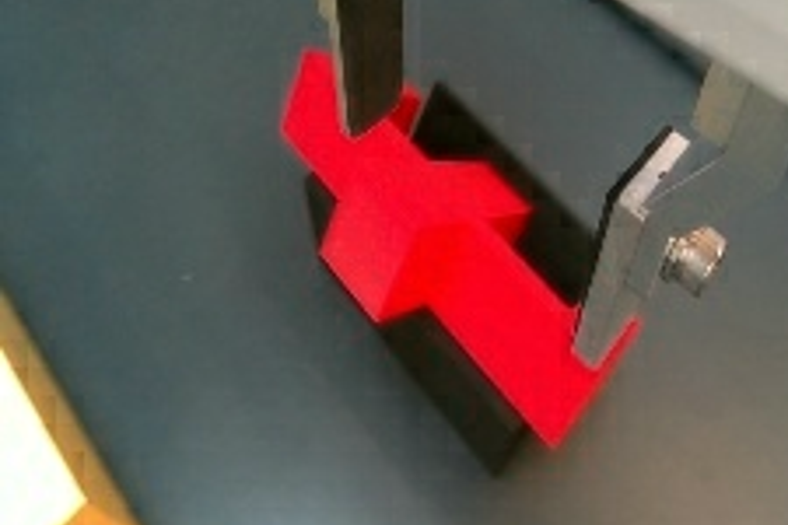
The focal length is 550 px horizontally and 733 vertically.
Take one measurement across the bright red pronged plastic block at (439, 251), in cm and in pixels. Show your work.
Real size ≈ 15.6 cm
Edges: (288, 108), (590, 395)
Size in pixels = √((590 − 288)² + (395 − 108)²) = 417 px
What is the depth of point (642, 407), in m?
0.259
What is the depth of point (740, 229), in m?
0.300
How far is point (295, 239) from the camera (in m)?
0.283
